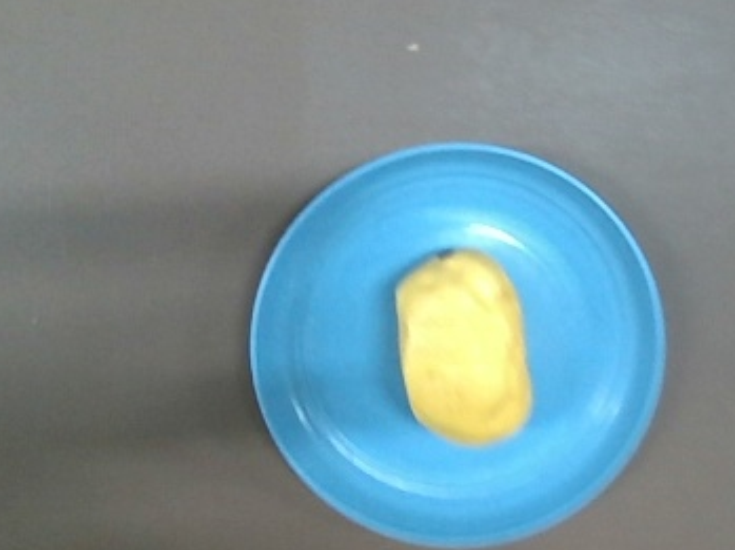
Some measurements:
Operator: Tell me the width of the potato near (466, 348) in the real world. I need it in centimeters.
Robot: 5.8 cm
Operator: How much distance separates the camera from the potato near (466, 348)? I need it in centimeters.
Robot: 36.2 cm
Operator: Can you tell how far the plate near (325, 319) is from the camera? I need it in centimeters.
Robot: 40.0 cm
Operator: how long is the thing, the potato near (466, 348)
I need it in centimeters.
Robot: 8.9 cm
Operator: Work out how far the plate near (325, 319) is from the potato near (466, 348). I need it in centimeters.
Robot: 7.9 cm
